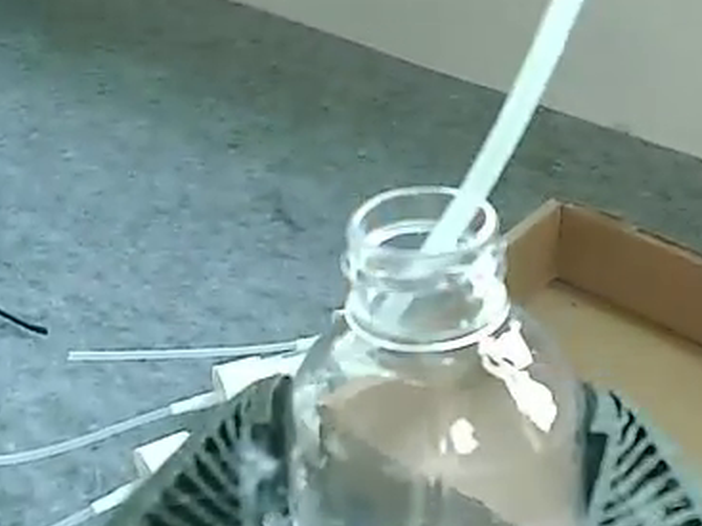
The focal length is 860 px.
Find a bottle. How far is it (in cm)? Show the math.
Location: (438, 410)
Endpoints: (293, 442), (582, 442)
Span in the image = 582 - 293 = 289 px
True span: about 3.7 cm
Distance = focal length * true span / span in the image = 860 * 3.7 / 289 = 11.0 cm
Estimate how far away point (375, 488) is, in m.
0.108
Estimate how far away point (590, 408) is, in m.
0.117
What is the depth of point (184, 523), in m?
0.093
